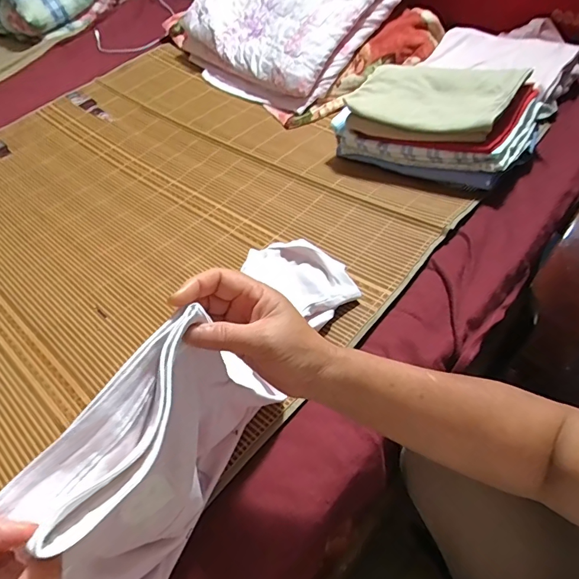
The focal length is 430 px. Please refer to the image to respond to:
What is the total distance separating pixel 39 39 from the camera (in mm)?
1304

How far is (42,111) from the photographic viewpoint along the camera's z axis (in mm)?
1032

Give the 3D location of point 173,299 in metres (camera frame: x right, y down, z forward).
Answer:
(-0.088, 0.008, 0.326)

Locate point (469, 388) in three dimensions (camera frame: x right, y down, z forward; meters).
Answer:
(0.153, 0.084, 0.366)

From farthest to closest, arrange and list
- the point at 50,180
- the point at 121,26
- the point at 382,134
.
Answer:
the point at 121,26 > the point at 50,180 > the point at 382,134

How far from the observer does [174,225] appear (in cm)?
74.6

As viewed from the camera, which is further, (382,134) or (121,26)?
(121,26)

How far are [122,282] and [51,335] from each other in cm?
12.1

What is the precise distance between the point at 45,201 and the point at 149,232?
0.835 feet

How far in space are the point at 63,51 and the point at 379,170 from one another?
42.31 inches

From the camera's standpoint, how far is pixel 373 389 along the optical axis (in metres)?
0.350

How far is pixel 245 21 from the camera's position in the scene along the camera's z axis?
41.22 inches

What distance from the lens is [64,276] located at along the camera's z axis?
0.682m

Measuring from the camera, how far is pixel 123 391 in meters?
0.294

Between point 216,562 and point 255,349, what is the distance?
235mm

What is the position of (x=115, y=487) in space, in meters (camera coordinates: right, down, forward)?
(-0.106, 0.121, 0.264)

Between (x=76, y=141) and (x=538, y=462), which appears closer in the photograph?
(x=538, y=462)

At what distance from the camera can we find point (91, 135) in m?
0.965

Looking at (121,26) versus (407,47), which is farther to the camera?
(121,26)

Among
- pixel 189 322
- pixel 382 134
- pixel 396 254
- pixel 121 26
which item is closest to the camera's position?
pixel 189 322

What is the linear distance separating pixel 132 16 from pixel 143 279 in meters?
1.141

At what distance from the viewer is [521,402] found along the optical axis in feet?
1.204
